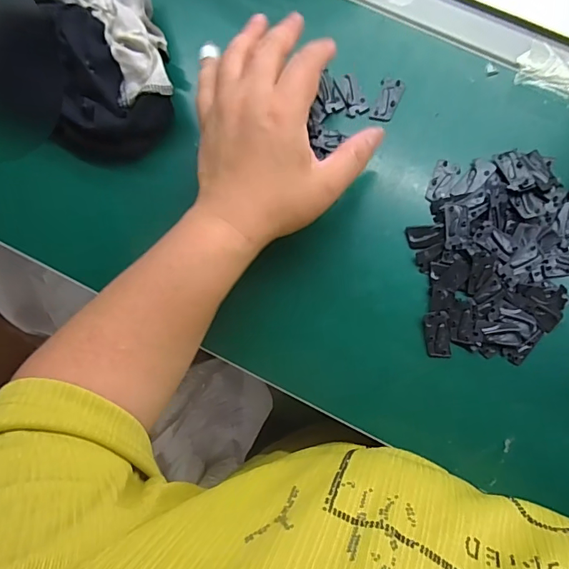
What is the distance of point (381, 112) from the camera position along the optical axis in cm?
37.7

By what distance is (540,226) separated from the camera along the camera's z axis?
0.338 metres

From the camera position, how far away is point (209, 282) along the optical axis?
30.5 centimetres

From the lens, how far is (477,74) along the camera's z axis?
36.9 cm

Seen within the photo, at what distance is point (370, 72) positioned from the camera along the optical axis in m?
0.381

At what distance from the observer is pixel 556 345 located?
334 mm

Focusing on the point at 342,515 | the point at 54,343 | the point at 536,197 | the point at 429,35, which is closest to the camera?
the point at 342,515

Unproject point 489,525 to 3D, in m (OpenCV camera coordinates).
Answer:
(0.109, 0.128, 0.226)

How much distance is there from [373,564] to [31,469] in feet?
0.561

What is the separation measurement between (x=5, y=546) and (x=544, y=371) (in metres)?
0.347

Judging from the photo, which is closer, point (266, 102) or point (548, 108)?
point (266, 102)

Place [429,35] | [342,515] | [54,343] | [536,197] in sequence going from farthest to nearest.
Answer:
[429,35] → [536,197] → [54,343] → [342,515]

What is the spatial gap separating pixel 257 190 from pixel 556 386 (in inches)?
10.33

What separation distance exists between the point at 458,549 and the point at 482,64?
0.344m

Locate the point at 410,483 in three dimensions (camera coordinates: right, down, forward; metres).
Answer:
(0.068, 0.108, 0.236)

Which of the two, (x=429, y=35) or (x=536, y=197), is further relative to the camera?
(x=429, y=35)

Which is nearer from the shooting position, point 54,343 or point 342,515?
point 342,515

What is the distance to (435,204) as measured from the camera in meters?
0.359

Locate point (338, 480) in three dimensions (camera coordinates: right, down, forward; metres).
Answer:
(0.029, 0.104, 0.231)

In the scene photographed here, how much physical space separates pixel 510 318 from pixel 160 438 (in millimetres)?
731

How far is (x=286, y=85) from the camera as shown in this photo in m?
0.307

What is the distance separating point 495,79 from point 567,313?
0.614 feet

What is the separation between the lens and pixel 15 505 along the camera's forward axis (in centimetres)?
19.9
